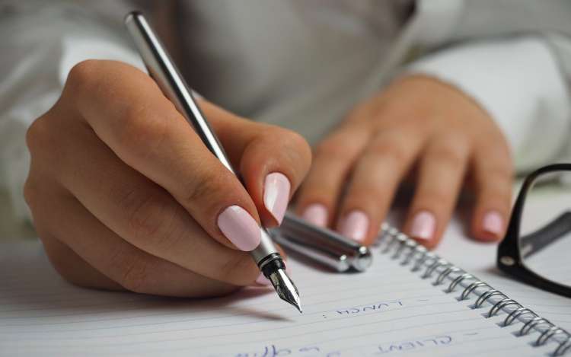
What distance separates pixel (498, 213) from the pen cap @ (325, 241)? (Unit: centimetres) 9.1 cm
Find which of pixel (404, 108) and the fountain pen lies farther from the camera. pixel (404, 108)
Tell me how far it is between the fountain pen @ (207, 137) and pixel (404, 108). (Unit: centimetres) 19.2 cm
